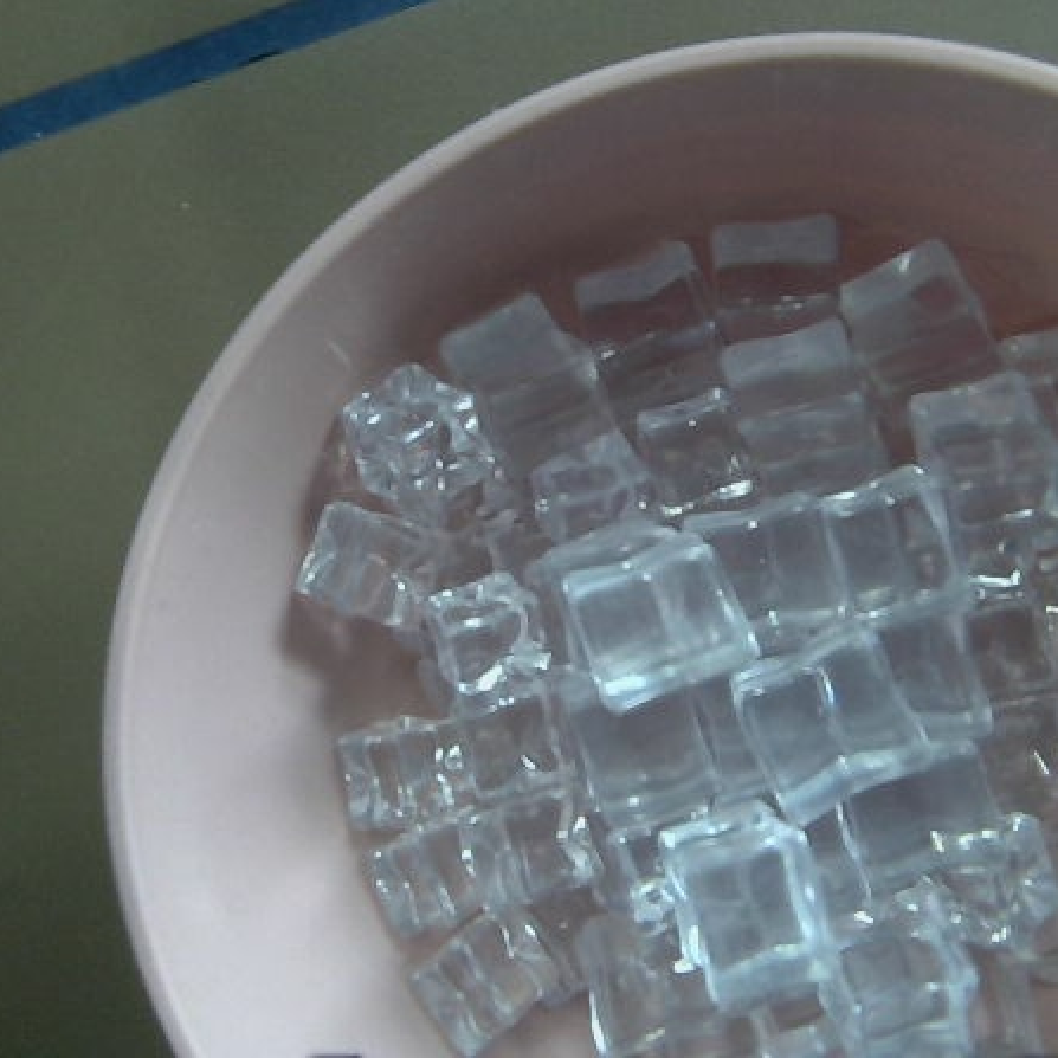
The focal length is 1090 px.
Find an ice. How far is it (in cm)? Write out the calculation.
Position in the image: (486, 976)
Edges: (433, 1019), (538, 937)
Size in the image = sqrt((538 - 433)^2 + (1019 - 937)^2) = 133 px
Actual size ≈ 2.4 cm
Depth = focal length * actual size / size in the image = 1090 * 2.4 / 133 = 19.7 cm
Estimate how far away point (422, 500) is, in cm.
19.7
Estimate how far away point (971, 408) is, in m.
0.190
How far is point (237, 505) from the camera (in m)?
0.172
